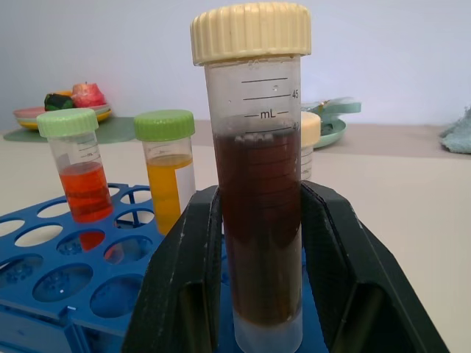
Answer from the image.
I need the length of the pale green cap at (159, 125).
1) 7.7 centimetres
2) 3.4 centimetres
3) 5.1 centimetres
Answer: 2
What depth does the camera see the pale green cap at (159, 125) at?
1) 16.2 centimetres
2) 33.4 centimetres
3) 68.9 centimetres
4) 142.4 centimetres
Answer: 1
